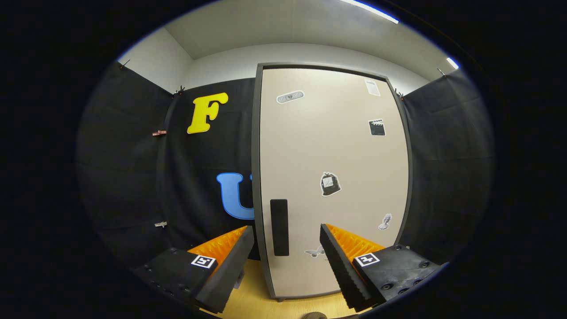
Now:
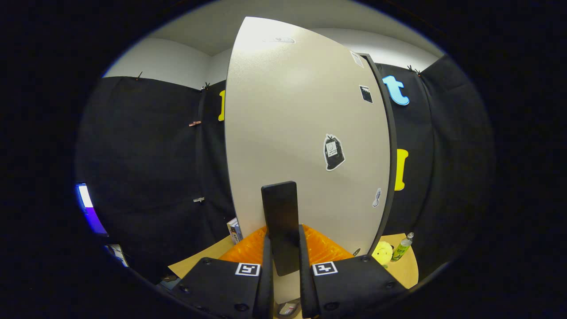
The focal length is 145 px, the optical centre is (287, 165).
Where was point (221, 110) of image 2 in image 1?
[191, 121]
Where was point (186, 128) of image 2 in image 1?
[149, 138]
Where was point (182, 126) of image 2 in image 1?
[145, 135]
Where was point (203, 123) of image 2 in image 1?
[168, 134]
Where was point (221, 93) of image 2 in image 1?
[195, 101]
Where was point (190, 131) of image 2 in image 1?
[153, 142]
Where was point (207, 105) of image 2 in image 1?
[176, 113]
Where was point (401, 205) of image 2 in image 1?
hidden
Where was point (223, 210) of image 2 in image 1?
[188, 237]
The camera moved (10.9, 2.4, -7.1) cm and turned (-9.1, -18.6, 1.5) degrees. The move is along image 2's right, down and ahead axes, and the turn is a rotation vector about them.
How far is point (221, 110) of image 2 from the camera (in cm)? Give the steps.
Same point in image 1: (191, 121)
Lens distortion: too large to triangulate
Estimated depth ≈ 88.6 cm
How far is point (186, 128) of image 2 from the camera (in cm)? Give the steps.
Same point in image 1: (149, 138)
Lens distortion: too large to triangulate
Estimated depth ≈ 83.8 cm
